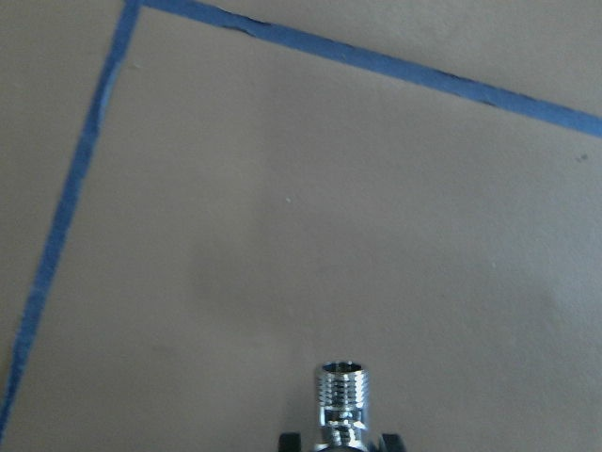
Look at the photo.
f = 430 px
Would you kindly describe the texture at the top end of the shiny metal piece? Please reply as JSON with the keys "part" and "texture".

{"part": "top end", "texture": "threaded ridges"}

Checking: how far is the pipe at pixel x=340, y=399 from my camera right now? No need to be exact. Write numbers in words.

Six inches

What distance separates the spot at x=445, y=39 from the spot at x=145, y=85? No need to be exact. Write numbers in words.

Six inches

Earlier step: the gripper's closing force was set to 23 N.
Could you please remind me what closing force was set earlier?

23 N

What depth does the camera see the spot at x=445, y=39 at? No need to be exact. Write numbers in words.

Nine inches

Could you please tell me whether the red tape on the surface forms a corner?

It does, but the tape is blue.

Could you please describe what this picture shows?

A shiny metal fitting appears near the bottom edge, between dark gripper tips, above a plain brownish-grey surface marked with strips of tape.

